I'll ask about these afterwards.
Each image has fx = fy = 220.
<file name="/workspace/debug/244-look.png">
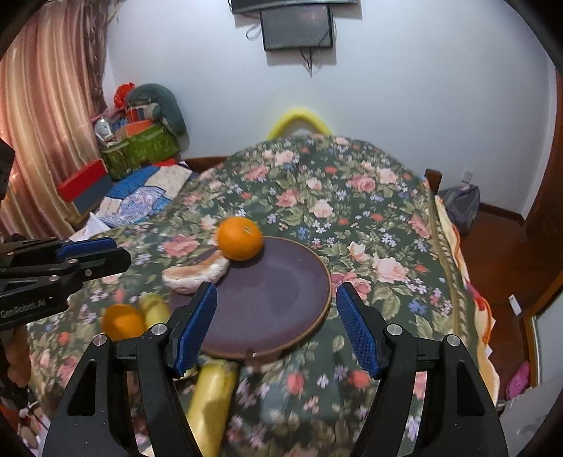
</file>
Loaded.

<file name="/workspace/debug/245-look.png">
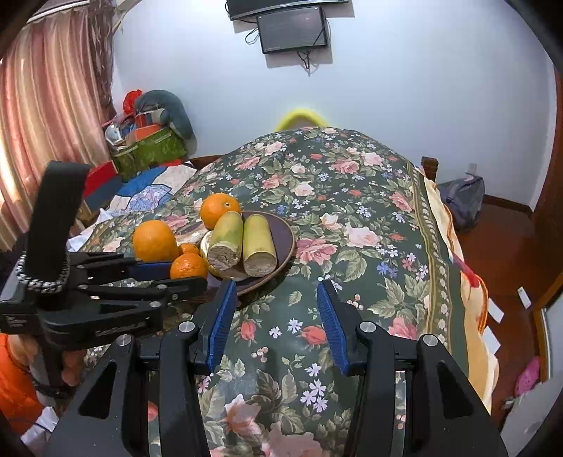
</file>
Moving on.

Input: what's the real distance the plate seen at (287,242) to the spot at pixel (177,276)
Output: 135mm
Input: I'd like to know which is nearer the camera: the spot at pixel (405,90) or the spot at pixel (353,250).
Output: the spot at pixel (353,250)
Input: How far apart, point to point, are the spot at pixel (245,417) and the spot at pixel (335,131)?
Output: 654mm
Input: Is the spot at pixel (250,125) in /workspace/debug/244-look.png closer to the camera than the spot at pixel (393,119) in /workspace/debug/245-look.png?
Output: no
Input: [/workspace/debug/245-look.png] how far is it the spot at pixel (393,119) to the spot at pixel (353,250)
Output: 1262mm
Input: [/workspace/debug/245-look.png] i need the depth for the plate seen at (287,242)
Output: 265mm
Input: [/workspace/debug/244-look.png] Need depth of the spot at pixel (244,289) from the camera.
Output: 264mm
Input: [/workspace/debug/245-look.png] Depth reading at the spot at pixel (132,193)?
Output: 871mm
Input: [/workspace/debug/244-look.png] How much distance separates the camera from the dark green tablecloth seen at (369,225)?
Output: 344mm
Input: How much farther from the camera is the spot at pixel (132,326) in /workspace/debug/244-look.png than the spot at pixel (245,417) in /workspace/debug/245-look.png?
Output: 48mm
